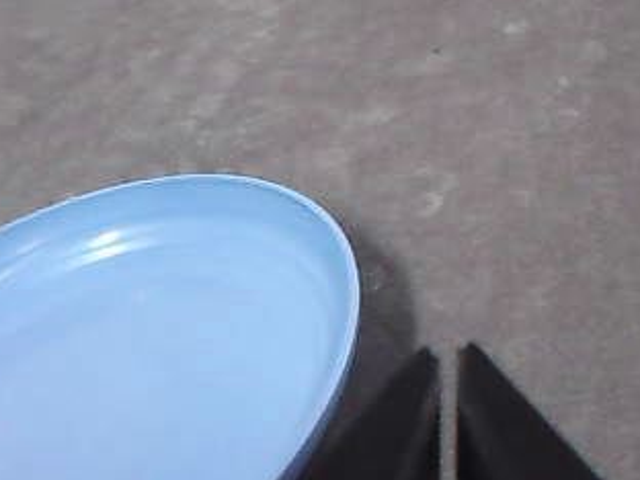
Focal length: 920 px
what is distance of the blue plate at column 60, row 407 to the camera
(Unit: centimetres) roughly 32.6 cm
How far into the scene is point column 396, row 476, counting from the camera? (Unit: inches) roughly 3.5 in
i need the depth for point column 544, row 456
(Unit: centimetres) roughly 9.1 cm
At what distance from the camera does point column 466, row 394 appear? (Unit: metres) roughly 0.107 m
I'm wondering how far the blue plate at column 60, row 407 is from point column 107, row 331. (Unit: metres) roughly 0.034 m
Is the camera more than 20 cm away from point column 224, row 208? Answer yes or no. yes
